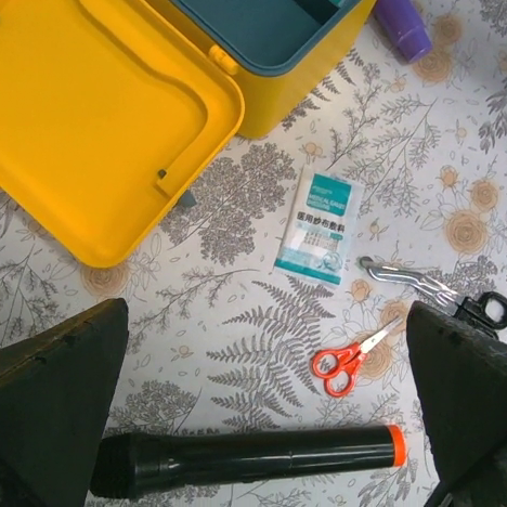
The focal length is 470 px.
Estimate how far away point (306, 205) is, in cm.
41.8
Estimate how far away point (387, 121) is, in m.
0.442
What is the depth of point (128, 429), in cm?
37.7
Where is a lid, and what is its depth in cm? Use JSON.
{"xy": [87, 108], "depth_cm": 33.4}
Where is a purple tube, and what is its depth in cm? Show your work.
Position in the image: (397, 14)
Opposite edges: (386, 32), (417, 13)
Size in pixels = sqrt((417 - 386)^2 + (32 - 13)^2) = 36 px
Physical size ≈ 3.2 cm
Depth = focal length * physical size / size in pixels = 470 * 3.2 / 36 = 41.8 cm
